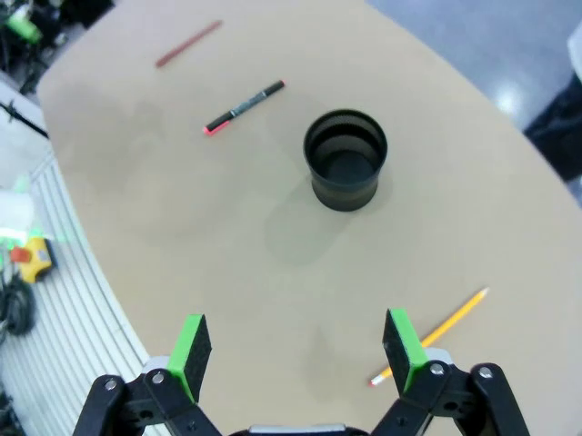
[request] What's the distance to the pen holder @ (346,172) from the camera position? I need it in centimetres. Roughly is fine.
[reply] ~40 cm
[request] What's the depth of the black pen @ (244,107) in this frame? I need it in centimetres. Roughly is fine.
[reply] ~44 cm
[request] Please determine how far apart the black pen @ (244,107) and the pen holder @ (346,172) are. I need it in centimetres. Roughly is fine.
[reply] ~17 cm
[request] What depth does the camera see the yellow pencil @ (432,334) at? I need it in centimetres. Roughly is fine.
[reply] ~35 cm
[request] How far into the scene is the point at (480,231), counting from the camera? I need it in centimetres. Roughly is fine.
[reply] ~37 cm
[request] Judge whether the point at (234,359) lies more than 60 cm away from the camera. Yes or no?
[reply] No
